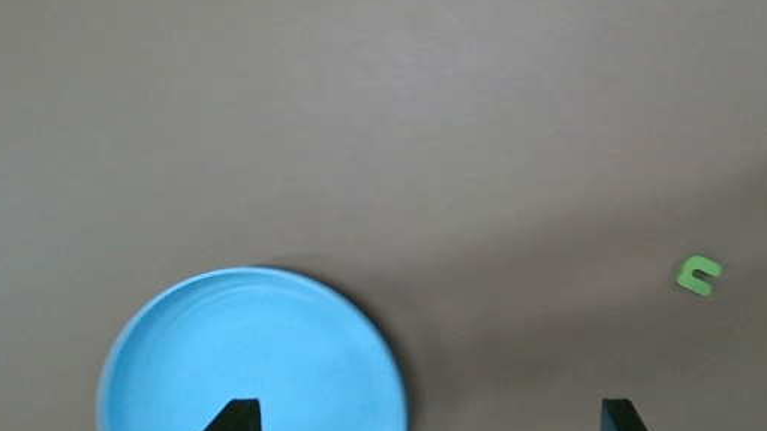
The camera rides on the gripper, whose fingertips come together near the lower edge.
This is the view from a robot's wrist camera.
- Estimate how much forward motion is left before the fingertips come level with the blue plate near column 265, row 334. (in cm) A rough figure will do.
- Estimated 22 centimeters.
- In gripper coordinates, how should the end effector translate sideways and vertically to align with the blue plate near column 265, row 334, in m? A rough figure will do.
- It's 0.13 meters left and 0.05 meters down in the gripper's frame.
